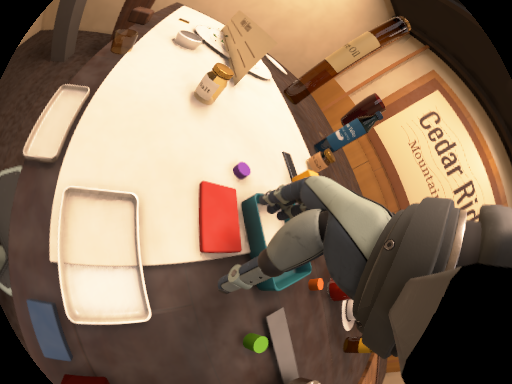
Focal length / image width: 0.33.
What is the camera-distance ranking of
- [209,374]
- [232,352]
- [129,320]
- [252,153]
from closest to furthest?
[129,320]
[209,374]
[232,352]
[252,153]

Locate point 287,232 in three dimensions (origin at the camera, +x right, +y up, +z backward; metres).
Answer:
(0.016, -0.020, -0.082)

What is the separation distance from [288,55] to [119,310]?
114.04 inches

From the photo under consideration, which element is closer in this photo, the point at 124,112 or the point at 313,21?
the point at 124,112

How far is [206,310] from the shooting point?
0.516 ft

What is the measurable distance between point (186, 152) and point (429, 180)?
2.192 meters

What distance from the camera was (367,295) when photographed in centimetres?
3.7

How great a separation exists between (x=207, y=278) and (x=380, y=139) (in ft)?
7.378

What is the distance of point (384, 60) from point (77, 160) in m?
3.223

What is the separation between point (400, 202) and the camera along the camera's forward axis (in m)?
1.395

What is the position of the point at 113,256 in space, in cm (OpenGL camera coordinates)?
(-13.6, -6.1, -11.1)

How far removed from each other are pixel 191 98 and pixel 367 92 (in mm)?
2607

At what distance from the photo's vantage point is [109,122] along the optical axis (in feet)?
0.481

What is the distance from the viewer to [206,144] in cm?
25.2

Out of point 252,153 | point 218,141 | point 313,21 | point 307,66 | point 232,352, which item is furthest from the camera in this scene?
point 307,66

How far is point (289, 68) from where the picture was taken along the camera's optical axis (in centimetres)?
215.3

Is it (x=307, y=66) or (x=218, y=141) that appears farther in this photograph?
(x=307, y=66)

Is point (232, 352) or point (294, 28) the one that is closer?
point (232, 352)

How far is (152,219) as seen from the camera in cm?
15.6

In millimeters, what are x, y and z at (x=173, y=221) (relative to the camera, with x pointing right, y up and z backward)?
(-93, -33, -172)

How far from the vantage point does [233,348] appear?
0.149m

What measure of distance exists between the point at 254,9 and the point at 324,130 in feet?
6.110

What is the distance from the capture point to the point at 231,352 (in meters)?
0.144
